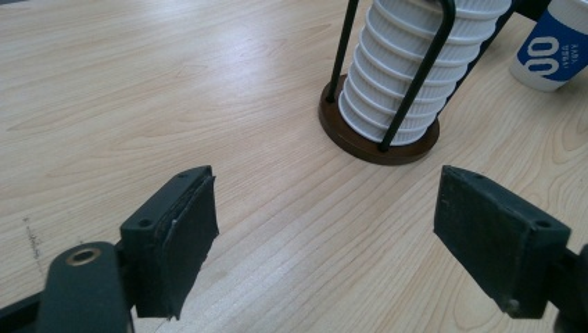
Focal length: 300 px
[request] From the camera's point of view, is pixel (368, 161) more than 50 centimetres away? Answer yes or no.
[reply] no
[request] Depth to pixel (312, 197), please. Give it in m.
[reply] approx. 0.215 metres
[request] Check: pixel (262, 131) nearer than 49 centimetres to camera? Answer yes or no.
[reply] yes
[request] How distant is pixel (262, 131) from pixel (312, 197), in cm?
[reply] approx. 7.1 centimetres
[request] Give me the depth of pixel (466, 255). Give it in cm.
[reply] approx. 8.2 centimetres
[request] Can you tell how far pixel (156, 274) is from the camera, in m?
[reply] approx. 0.065 metres
